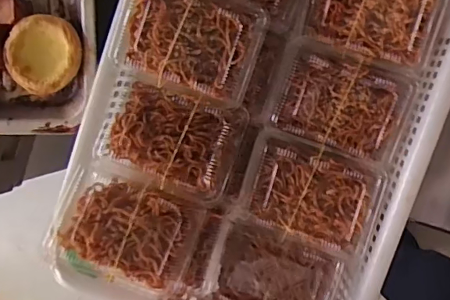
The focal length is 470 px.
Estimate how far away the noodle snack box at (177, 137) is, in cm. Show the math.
Endpoints: (104, 123), (244, 167)
Physical size ≈ 12.7 cm
Apparent size = √((244 − 104)² + (167 − 123)²) = 147 px
Distance = focal length × physical size / apparent size = 470 × 12.7 / 147 = 40.6 cm
